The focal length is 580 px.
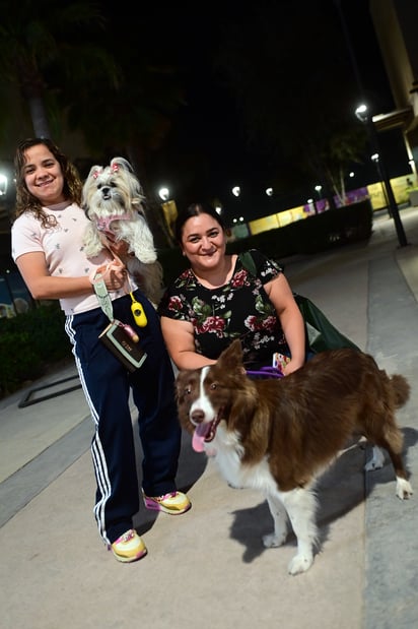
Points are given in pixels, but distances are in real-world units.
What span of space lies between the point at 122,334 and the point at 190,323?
0.51 meters

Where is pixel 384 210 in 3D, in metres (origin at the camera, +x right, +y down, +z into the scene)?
(19.10, -11.29, 63.59)

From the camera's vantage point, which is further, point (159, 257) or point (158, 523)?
point (159, 257)

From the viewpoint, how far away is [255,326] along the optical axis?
381 cm

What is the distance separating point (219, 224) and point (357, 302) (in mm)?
6173

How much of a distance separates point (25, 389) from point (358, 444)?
815cm

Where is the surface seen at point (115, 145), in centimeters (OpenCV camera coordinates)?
(-389, -698, 2414)

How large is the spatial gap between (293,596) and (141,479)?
7.84 feet

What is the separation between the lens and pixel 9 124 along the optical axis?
16953mm

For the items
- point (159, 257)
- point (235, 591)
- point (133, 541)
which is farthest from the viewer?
point (159, 257)

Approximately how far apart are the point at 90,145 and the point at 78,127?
95cm

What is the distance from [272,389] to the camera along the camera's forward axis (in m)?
3.05

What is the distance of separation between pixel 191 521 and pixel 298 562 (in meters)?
1.07

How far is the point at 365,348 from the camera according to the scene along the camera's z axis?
6477mm

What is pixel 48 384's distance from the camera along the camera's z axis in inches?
406

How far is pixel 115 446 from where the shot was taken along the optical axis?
11.6ft

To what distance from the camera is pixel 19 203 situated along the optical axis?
356 centimetres

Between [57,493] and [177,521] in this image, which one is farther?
[57,493]

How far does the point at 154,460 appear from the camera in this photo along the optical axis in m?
4.01

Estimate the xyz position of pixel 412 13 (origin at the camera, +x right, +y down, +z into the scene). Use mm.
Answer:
(9928, -14657, 28438)

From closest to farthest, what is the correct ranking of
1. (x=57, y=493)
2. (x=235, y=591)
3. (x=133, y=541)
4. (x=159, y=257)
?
(x=235, y=591), (x=133, y=541), (x=57, y=493), (x=159, y=257)

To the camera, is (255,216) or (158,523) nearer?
(158,523)

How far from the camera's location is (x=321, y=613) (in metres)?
2.47
